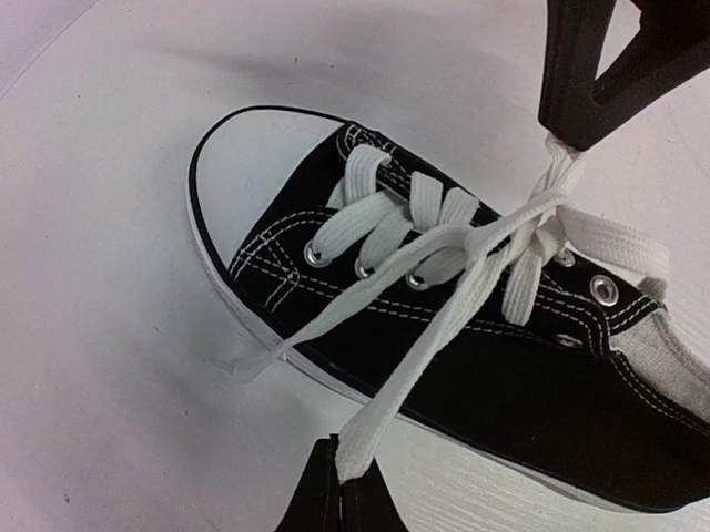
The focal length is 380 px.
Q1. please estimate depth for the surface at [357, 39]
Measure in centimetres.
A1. Depth: 20.8 centimetres.

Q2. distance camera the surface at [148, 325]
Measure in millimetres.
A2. The camera is 157 millimetres from the surface at [148, 325].

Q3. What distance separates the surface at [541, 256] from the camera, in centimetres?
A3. Depth: 8.5 centimetres.

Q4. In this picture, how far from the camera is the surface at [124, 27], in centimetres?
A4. I'd estimate 25.9 centimetres.

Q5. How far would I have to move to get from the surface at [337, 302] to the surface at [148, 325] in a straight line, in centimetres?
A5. Best guess: 10.0 centimetres.

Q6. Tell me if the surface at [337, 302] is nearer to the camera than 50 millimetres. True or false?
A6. False.

